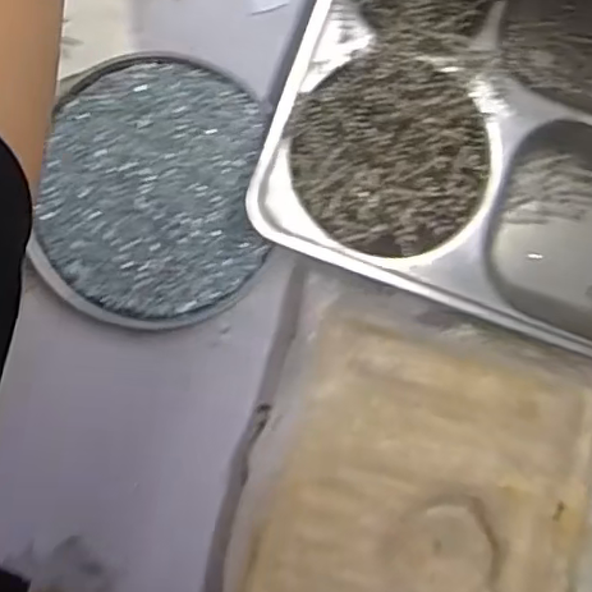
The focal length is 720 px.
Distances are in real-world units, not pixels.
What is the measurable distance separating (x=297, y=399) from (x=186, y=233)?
0.10 m

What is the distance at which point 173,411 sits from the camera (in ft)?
1.31

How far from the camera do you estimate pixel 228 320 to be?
1.295 ft

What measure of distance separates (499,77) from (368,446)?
0.19 meters

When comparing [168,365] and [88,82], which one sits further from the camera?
[168,365]

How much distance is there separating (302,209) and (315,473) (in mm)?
130

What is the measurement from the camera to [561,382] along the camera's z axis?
37.9 centimetres

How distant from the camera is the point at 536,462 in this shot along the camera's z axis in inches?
15.23

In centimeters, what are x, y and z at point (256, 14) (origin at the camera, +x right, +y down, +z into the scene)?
(-2.2, -15.2, 36.7)

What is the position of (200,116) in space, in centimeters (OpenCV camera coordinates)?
(-5.0, -9.3, 36.2)

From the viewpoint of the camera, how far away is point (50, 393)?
1.275 ft

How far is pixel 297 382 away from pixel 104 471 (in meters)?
0.12

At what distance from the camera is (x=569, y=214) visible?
1.279 ft

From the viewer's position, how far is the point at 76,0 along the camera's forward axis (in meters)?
0.35

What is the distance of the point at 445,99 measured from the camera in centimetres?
33.0

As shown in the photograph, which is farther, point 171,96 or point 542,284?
point 542,284

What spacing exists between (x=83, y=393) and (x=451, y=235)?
0.680ft

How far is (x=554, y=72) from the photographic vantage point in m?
0.38

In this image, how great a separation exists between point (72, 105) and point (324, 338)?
0.564ft

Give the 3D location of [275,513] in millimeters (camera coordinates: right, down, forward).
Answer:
(-11, 101, 377)

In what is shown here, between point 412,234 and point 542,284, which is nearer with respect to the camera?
point 412,234
